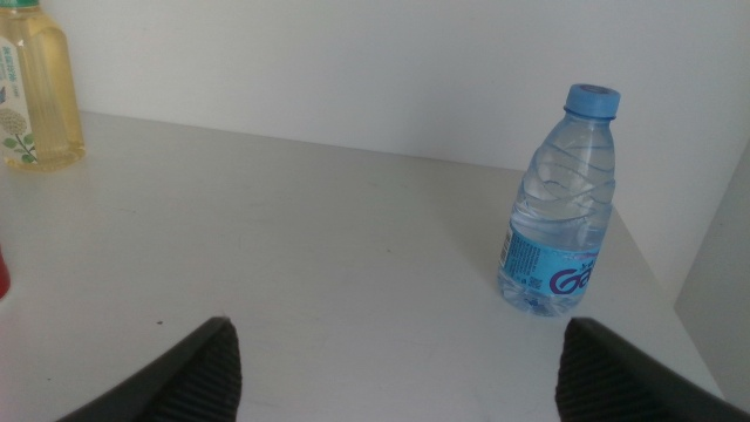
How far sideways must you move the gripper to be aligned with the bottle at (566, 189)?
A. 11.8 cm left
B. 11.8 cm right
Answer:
B
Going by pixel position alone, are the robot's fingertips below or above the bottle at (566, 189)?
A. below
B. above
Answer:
A
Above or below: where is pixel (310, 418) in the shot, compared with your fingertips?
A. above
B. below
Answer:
B
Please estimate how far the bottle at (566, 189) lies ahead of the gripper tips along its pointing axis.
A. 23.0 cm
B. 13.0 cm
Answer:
A
